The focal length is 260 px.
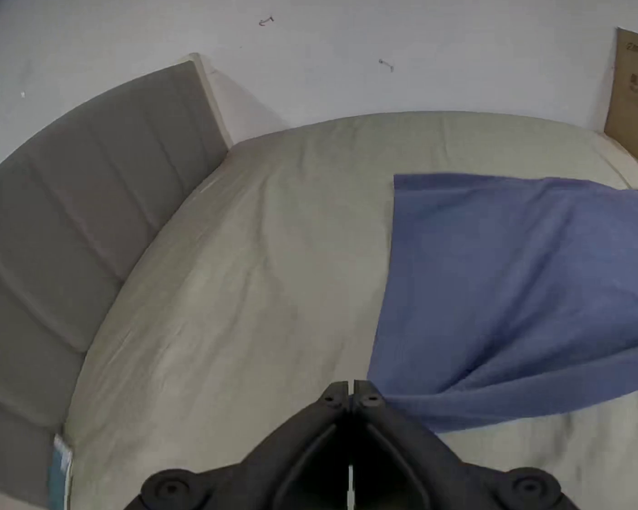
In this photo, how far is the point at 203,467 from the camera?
0.172m

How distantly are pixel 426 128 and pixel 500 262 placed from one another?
48.7 centimetres

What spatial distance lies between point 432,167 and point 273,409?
0.449 meters

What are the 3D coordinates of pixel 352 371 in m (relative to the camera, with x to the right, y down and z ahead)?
(0.028, 0.102, 0.211)

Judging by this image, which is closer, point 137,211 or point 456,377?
point 456,377

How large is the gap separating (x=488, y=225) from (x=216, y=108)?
0.898m

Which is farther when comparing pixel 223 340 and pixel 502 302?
pixel 223 340

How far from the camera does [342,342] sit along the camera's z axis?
0.234m

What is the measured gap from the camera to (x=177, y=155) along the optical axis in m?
0.607

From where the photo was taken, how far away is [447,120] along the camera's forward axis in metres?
0.613

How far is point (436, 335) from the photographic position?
210 millimetres

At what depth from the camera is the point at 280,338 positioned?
0.255 meters

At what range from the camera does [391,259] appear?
292 millimetres

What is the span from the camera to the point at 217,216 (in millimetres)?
484

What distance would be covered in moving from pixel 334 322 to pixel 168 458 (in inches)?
9.15

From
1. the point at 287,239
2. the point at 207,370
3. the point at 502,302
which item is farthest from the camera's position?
the point at 287,239

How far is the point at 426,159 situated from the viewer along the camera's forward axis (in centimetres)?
45.6

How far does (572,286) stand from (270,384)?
341 mm

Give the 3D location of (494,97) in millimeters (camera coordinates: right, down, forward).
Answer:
(572, -561, 641)

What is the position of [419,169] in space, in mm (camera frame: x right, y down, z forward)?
(177, -157, 428)

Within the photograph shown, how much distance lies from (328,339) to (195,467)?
189mm

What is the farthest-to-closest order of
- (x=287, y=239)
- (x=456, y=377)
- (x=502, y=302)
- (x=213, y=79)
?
(x=213, y=79) > (x=287, y=239) > (x=502, y=302) > (x=456, y=377)
